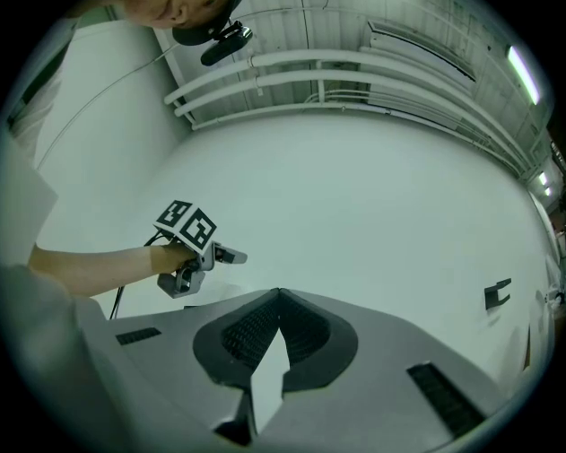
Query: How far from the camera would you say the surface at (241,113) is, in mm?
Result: 980 millimeters
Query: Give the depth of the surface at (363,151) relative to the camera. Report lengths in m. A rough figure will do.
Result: 0.64 meters
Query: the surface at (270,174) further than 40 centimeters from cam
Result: yes
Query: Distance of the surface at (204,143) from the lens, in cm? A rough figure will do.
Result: 98 centimeters
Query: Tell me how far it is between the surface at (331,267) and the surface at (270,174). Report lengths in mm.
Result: 492 millimeters
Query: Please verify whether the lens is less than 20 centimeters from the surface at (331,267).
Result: no
